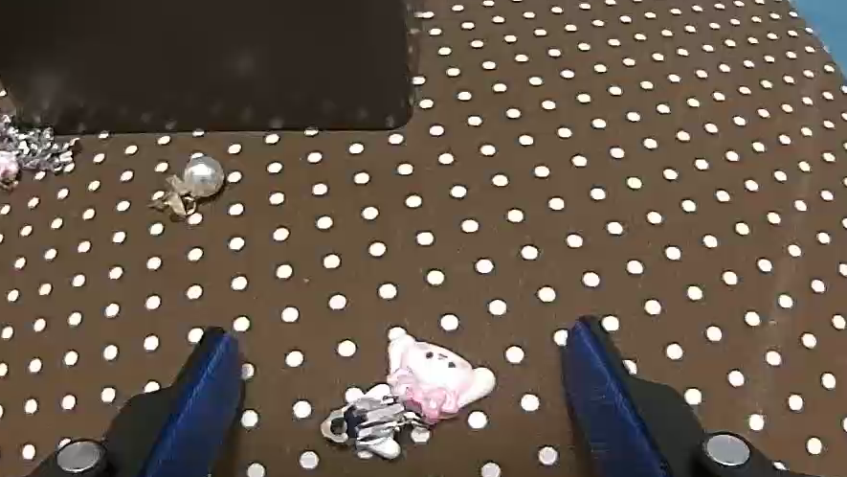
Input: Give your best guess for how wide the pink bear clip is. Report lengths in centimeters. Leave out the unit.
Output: 2.0
